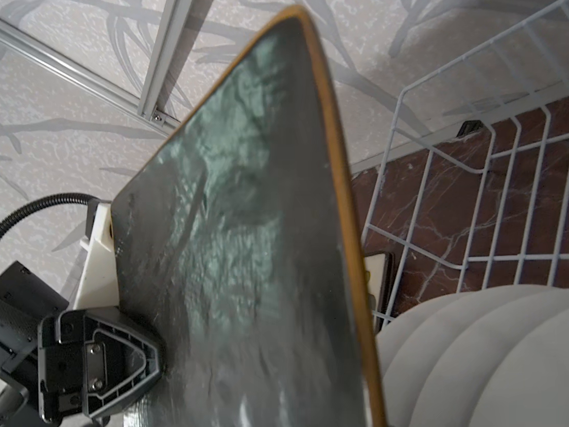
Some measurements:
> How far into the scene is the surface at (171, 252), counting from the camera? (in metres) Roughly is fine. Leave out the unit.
0.16
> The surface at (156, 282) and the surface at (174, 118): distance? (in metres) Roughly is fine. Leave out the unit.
0.67
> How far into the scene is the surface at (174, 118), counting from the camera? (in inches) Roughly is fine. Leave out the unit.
31
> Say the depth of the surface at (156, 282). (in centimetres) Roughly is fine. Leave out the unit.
18
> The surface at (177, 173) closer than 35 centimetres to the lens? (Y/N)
Y
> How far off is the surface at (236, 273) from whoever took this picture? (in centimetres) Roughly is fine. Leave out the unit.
11
